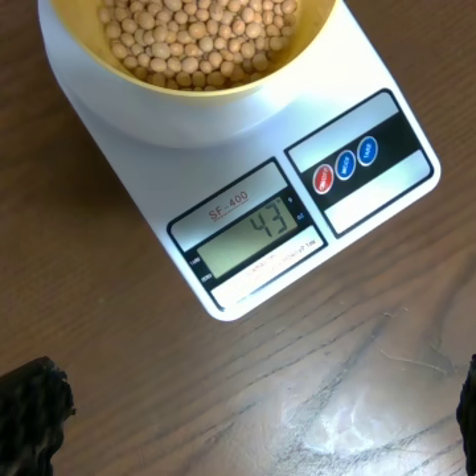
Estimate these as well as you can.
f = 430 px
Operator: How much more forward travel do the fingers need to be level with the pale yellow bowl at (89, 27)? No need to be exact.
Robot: 5 in
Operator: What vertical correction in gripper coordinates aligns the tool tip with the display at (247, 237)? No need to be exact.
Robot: 1 in down
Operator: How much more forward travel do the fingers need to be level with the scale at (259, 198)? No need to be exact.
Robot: 6 in
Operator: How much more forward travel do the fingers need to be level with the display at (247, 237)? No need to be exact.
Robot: 5 in
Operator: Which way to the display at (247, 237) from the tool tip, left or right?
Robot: left
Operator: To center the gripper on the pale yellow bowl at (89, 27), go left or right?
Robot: left
